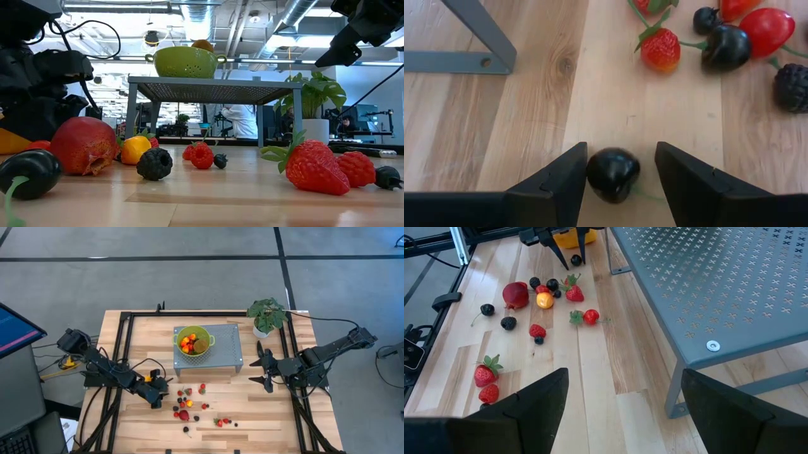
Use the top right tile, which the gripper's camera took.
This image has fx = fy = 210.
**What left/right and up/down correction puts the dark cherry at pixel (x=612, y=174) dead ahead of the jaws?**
left by 0.3 inches / down by 0.0 inches

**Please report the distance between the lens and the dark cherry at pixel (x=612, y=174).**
around 3.6 inches

